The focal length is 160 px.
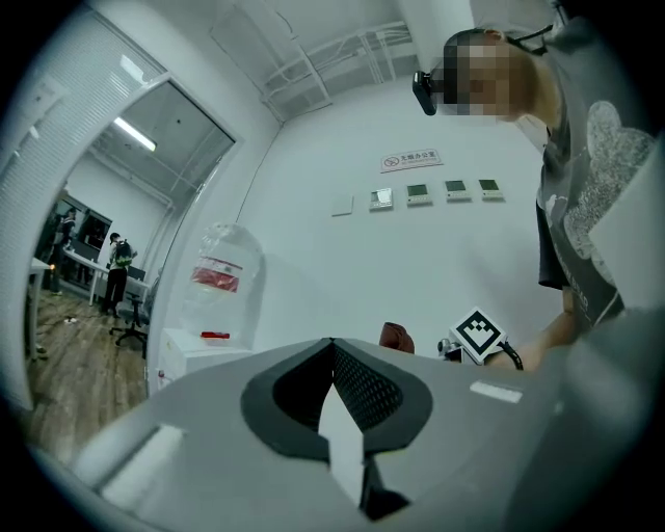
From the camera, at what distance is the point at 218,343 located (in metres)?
0.449

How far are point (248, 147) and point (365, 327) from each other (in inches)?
67.29

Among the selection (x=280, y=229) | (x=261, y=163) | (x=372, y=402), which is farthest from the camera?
(x=261, y=163)

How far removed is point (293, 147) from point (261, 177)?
0.351 m

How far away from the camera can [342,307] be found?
46.9 centimetres

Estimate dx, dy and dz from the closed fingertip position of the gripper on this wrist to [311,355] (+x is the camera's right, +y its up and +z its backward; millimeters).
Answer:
(-20, 0, 27)

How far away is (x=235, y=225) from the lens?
20.82 inches

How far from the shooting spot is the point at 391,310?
40.5 cm

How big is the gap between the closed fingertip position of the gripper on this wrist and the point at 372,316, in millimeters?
341

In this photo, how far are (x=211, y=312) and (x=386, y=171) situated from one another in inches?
33.24

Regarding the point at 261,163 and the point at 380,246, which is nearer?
the point at 380,246

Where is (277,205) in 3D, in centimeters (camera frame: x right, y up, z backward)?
(-30.1, 32.6, -80.9)

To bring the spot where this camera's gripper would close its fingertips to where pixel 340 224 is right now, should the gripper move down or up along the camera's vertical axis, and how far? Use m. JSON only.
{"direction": "up", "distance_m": 0.201}

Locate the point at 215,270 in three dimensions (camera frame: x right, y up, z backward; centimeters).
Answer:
(-40.2, -2.3, -46.7)

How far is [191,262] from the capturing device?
80.5cm

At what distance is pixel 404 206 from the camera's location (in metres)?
0.490

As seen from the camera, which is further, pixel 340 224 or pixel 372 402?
pixel 340 224

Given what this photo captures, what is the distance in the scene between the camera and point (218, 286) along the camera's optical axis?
0.463 meters

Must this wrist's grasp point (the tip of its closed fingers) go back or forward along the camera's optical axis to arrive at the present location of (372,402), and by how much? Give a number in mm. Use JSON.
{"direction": "back", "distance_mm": 47}

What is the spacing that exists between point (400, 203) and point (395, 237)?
138 millimetres

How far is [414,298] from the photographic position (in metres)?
0.390

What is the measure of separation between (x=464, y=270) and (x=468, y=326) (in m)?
0.253

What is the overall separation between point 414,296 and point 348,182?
0.535 metres

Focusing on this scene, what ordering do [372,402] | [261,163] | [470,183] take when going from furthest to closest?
[261,163]
[470,183]
[372,402]

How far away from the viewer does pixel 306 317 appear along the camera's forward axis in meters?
0.509

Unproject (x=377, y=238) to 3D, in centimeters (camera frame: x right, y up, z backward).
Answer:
(14.6, 8.4, -49.4)
